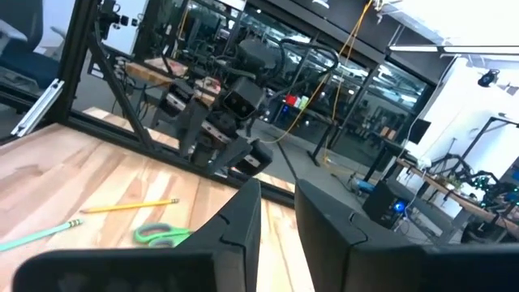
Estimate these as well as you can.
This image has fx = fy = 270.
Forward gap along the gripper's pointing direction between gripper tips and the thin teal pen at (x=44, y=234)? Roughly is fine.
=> The thin teal pen at (x=44, y=234) is 0.20 m ahead.
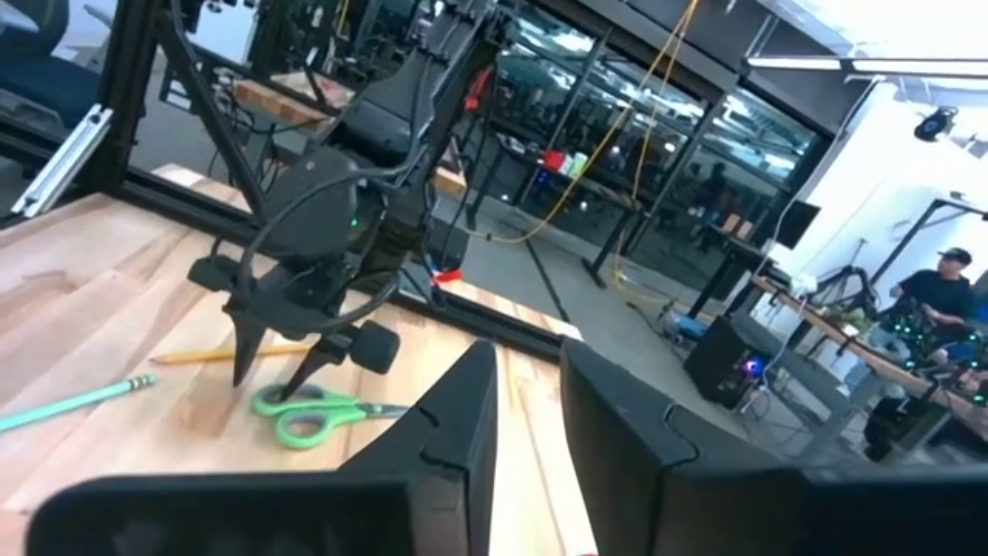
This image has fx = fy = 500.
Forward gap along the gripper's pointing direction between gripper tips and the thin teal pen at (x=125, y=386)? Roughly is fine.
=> The thin teal pen at (x=125, y=386) is 0.24 m ahead.
